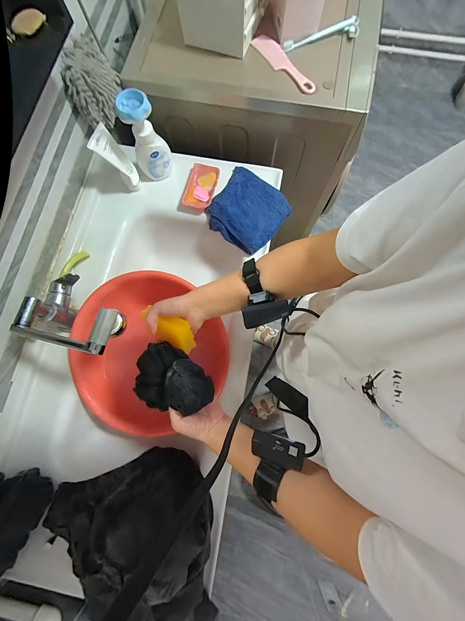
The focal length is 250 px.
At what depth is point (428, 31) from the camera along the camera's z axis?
1262mm

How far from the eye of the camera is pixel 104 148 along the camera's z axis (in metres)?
0.55

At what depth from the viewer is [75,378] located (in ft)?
1.86

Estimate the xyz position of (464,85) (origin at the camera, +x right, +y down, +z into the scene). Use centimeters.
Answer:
(133.1, -128.9, 141.6)

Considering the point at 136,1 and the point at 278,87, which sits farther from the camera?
the point at 136,1

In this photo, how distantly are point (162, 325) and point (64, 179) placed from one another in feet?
1.46

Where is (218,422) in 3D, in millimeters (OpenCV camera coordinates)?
(-23, 184, 409)

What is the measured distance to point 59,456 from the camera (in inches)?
21.81

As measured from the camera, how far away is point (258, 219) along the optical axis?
62.1 centimetres

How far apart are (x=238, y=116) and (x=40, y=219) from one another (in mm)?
534

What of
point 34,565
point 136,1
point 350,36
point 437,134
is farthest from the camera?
point 437,134

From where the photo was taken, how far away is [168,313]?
447 millimetres

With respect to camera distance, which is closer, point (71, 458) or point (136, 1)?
point (71, 458)

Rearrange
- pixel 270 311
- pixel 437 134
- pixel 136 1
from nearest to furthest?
pixel 270 311, pixel 136 1, pixel 437 134

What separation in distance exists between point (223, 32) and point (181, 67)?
0.12 meters

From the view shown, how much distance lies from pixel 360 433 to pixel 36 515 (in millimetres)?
611

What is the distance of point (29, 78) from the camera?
41.9cm

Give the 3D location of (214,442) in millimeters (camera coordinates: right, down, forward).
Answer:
(-29, 214, 400)

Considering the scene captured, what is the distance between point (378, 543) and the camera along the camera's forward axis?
230 mm

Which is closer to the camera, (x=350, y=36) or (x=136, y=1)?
(x=350, y=36)

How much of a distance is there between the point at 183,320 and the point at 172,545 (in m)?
0.39

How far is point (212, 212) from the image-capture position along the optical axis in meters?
0.63

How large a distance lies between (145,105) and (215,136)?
25.5cm
